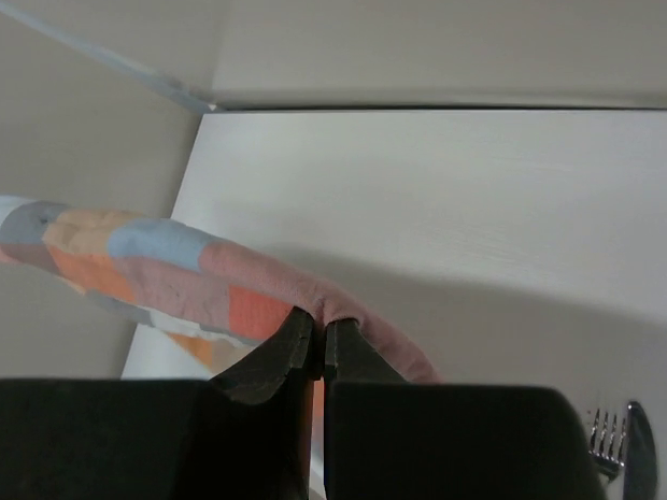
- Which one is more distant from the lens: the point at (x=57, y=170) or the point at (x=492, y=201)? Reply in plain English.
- Comparing how far the point at (x=57, y=170) and the point at (x=492, y=201) are from the camera, the farther is the point at (x=57, y=170).
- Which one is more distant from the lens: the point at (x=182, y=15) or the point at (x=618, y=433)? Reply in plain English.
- Comparing how far the point at (x=182, y=15) and the point at (x=618, y=433) are from the camera, the farther is the point at (x=182, y=15).
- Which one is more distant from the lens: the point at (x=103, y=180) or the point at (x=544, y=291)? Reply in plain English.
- Comparing how far the point at (x=103, y=180) and the point at (x=544, y=291) are from the camera, the farther is the point at (x=103, y=180).
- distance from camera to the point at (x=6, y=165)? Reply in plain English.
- The point at (x=6, y=165) lies at roughly 69.4 centimetres from the camera.
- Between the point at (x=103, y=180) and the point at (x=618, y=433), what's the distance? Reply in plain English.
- Measured in 3D, the distance from the point at (x=103, y=180) to the point at (x=618, y=433) is 86.5 centimetres.
